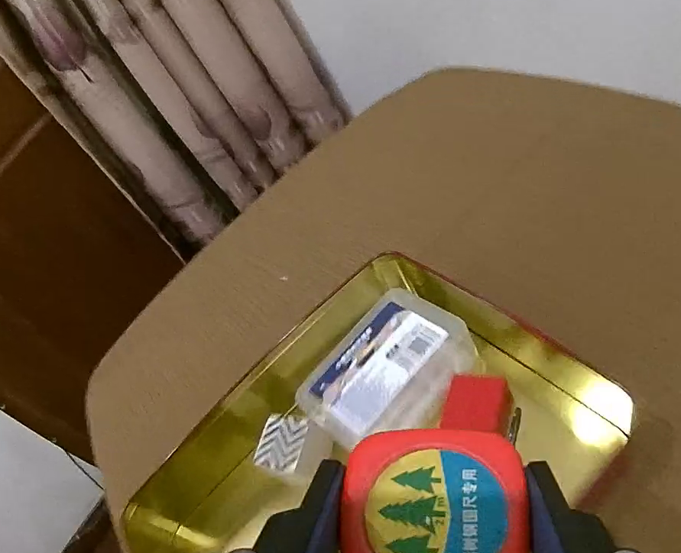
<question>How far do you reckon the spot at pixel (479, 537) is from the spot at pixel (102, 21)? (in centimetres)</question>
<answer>around 85.8 centimetres</answer>
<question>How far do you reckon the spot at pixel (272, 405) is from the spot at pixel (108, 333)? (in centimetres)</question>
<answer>around 75.0 centimetres</answer>
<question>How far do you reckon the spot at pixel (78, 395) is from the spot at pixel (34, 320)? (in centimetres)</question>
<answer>around 19.8 centimetres</answer>
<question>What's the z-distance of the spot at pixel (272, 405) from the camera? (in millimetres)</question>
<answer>around 281 millimetres</answer>
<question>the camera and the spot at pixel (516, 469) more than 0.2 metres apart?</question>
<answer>nope</answer>
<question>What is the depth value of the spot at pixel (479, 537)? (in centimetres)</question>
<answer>around 8.6 centimetres</answer>
